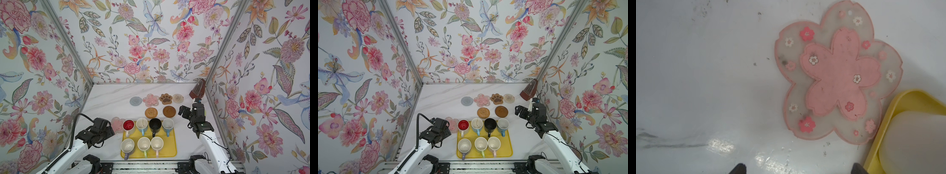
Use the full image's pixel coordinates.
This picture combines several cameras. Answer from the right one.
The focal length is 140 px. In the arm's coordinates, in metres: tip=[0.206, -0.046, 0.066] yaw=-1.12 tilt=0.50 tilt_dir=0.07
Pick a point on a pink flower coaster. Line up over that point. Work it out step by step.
Pink flower coaster: pixel (837, 73)
Spot straight below the gripper: (786, 142)
Error right in the picture ≈ 0.059 m
Error up in the picture ≈ 0.069 m
Picture right, in the arm's axes = (cos(yaw), sin(yaw)) = (cos(-1.12), sin(-1.12)) = (0.436, -0.900)
Picture up, in the arm's axes = (-sin(yaw), cos(yaw)) = (0.900, 0.436)
Move = error right × picture right + error up × picture up = 0.059 × (0.436, -0.900) + 0.069 × (0.900, 0.436) = (0.088, -0.023) m
New position = tip + move = (0.206, -0.046) + (0.088, -0.023) = (0.294, -0.069) m
Distance to move = √(0.088² + (-0.023)²) = 0.091 m
Already lined up (within 0.02 m)? 0.091 ≥ 0.02, so no
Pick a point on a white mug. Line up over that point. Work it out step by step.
White mug: pixel (938, 155)
Spot straight below the gripper: (786, 142)
Error right in the picture ≈ 0.112 m
Error up in the picture ≈ 0.004 m
Picture right, in the arm's axes = (cos(yaw), sin(yaw)) = (cos(-1.12), sin(-1.12)) = (0.436, -0.900)
Picture up, in the arm's axes = (-sin(yaw), cos(yaw)) = (0.900, 0.436)
Move = error right × picture right + error up × picture up = 0.112 × (0.436, -0.900) + 0.004 × (0.900, 0.436) = (0.052, -0.099) m
New position = tip + move = (0.206, -0.046) + (0.052, -0.099) = (0.258, -0.145) m
Distance to move = √(0.052² + (-0.099)²) = 0.112 m
Already lined up (within 0.02 m)? 0.112 ≥ 0.02, so no
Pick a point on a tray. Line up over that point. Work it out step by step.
Tray: pixel (916, 98)
Spot straight below the gripper: (786, 142)
Error right in the picture ≈ 0.160 m
Error up in the picture ≈ 0.043 m
Picture right, in the arm's axes = (cos(yaw), sin(yaw)) = (cos(-1.12), sin(-1.12)) = (0.436, -0.900)
Picture up, in the arm's axes = (-sin(yaw), cos(yaw)) = (0.900, 0.436)
Move = error right × picture right + error up × picture up = 0.160 × (0.436, -0.900) + 0.043 × (0.900, 0.436) = (0.108, -0.125) m
New position = tip + move = (0.206, -0.046) + (0.108, -0.125) = (0.314, -0.171) m
Distance to move = √(0.108² + (-0.125)²) = 0.165 m
Already lined up (within 0.02 m)? 0.165 ≥ 0.02, so no
